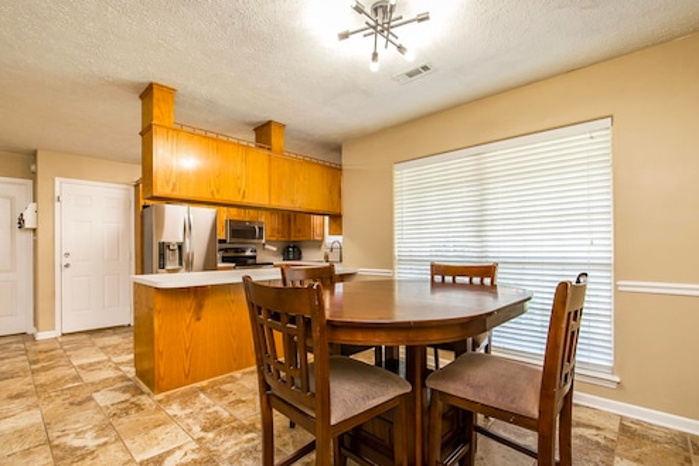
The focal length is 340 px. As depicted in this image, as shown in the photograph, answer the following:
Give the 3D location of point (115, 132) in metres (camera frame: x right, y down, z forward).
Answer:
(-2.56, -1.08, 3.76)

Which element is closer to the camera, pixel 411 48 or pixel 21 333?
pixel 411 48

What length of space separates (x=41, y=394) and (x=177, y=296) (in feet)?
4.16

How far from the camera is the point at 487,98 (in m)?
3.05

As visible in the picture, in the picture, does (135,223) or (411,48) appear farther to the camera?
(135,223)

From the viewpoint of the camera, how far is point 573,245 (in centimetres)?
259

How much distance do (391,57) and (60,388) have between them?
3.60 metres

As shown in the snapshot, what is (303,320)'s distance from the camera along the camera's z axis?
111 cm

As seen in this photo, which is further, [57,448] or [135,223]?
[135,223]

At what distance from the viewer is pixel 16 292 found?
4.36 meters

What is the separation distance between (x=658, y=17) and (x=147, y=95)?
11.4ft

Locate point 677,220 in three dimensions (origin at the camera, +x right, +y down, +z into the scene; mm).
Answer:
(2023, -68, 2195)

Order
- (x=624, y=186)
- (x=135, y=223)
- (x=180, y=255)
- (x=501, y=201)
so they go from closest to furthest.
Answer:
1. (x=624, y=186)
2. (x=501, y=201)
3. (x=180, y=255)
4. (x=135, y=223)

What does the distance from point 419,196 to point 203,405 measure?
2642 mm

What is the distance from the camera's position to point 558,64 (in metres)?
2.54

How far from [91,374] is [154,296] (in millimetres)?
1218

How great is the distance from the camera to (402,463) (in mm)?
1309

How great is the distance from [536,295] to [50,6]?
11.9ft

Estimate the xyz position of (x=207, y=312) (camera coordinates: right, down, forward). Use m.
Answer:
(-1.21, 0.68, 2.85)

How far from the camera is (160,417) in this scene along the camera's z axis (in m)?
2.21

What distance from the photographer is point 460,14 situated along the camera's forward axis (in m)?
2.00

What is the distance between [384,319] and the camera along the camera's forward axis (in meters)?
1.21

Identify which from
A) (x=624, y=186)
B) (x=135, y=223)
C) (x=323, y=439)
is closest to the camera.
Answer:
(x=323, y=439)
